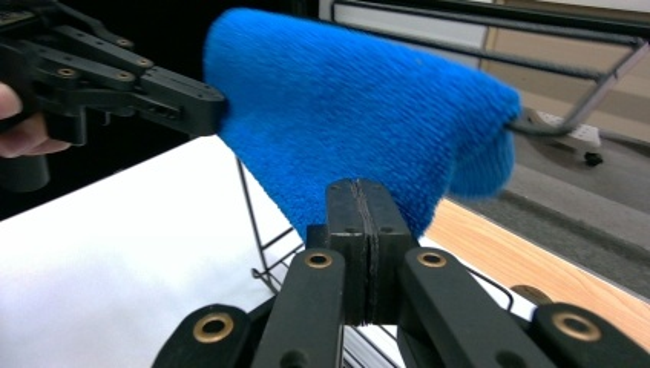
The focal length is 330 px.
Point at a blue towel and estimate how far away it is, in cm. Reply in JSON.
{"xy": [354, 108], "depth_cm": 14.2}
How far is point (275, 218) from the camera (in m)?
0.445
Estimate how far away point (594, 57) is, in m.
1.022
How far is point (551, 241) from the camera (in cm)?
114.4
